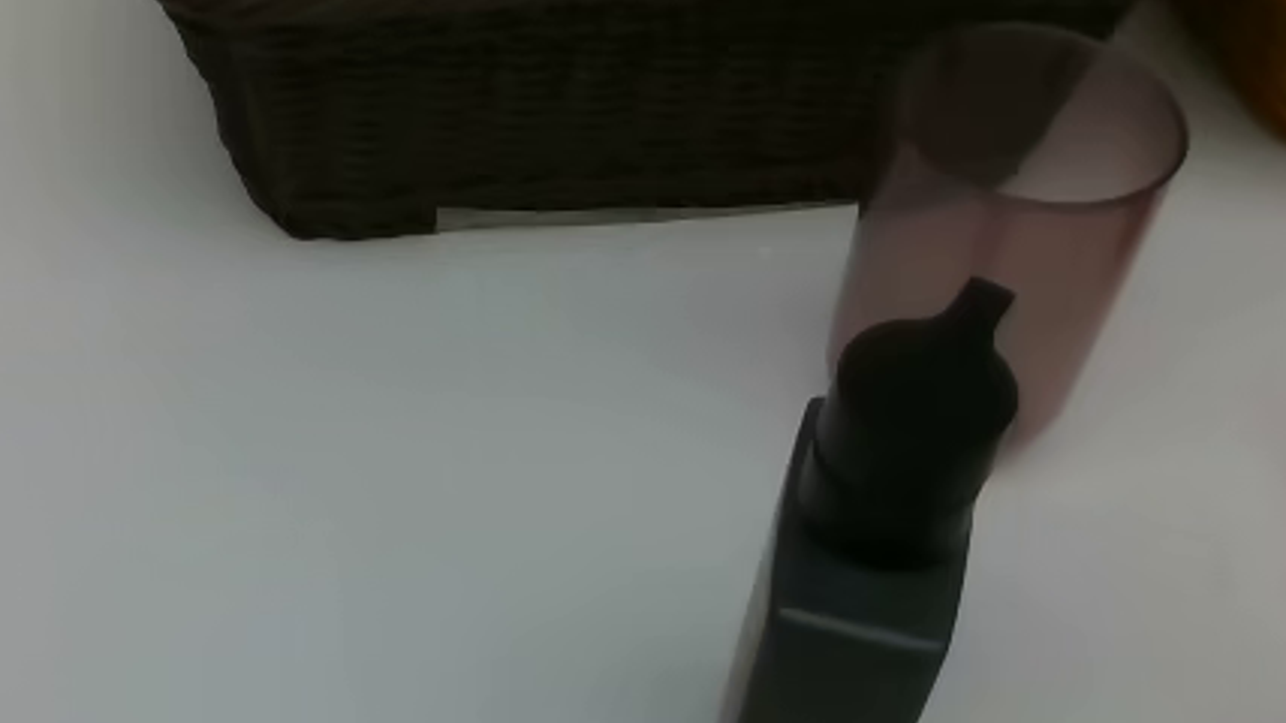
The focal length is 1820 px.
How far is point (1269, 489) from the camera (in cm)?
49.6
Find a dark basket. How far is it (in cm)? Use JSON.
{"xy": [417, 52], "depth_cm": 47.0}
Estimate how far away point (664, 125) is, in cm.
50.4
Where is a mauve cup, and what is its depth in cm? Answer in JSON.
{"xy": [1031, 155], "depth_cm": 46.5}
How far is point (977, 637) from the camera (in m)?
0.461
